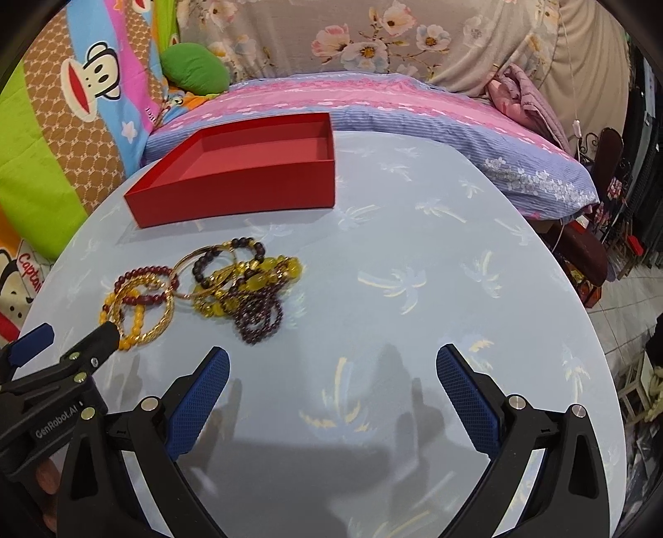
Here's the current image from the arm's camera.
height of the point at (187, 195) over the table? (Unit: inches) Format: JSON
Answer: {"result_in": 1.3}
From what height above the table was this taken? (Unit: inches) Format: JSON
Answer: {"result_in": 5.6}
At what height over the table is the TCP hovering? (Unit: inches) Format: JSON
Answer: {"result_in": 0.8}
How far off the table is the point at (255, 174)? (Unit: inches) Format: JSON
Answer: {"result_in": 1.8}
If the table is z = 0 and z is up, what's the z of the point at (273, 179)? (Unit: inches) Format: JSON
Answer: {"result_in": 1.5}
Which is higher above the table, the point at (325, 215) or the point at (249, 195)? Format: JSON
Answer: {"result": "point at (249, 195)"}
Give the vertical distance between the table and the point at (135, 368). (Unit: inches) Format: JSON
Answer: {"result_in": 0.0}
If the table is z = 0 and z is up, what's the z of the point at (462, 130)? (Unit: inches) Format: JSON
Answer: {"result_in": 0.6}
